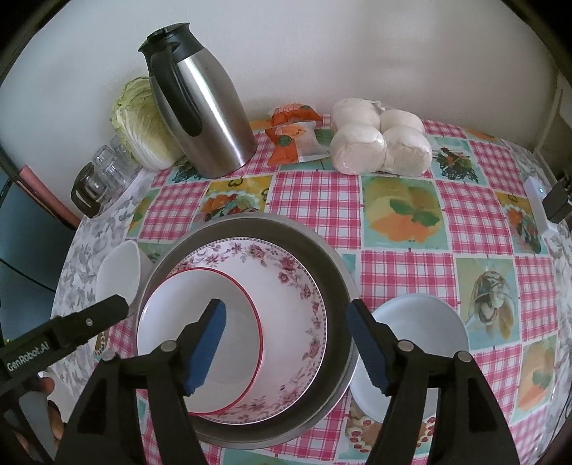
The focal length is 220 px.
- please estimate depth for the spot at 345,281
Report lengths in inches. Return JSON.
- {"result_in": 6.8}
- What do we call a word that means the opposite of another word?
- It is called an antonym.
- Find the depth of the red-rimmed bowl located at 237,346. Report lengths in inches. Return JSON.
- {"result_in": 7.6}
- From where this photo was taken, how far away is the spot at 254,123? Report lengths in inches. Return JSON.
- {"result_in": 16.4}
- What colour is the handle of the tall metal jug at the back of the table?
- The handle is black.
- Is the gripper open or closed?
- The gripper is open, with its two black fingers spread apart.
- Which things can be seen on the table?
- Bowls, a metal basin, a metal jug, a cabbage, an orange packet, white round items, a glass container and a checked tablecloth
- In terms of depth, which comes first from the camera: the floral bowl located at 286,286 or the spot at 385,84? Return JSON.
- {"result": "floral bowl located at 286,286"}
